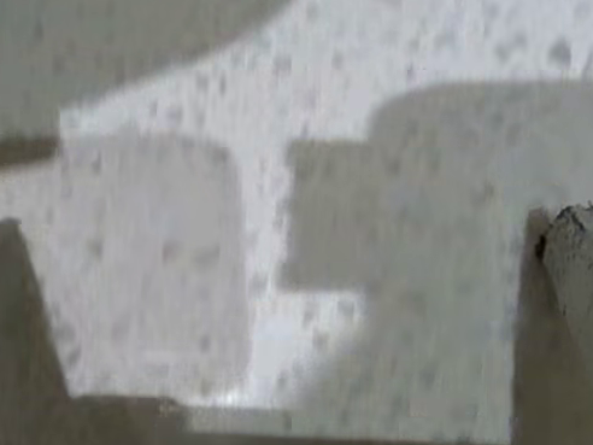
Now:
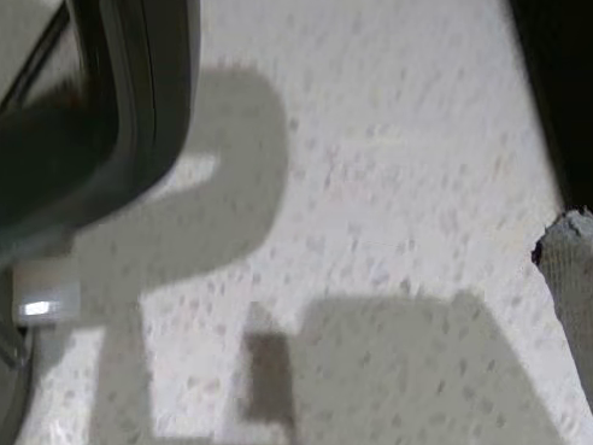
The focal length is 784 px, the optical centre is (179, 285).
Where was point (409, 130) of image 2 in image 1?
out of view
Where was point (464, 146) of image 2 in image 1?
out of view
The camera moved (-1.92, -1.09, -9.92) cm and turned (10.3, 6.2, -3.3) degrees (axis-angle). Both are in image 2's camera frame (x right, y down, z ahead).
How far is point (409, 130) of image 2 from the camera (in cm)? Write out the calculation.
Same point in image 1: out of view, so can't triangulate
Estimated depth ≈ 26.0 cm
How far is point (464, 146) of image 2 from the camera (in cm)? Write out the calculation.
Same point in image 1: out of view, so can't triangulate
Estimated depth ≈ 25.6 cm
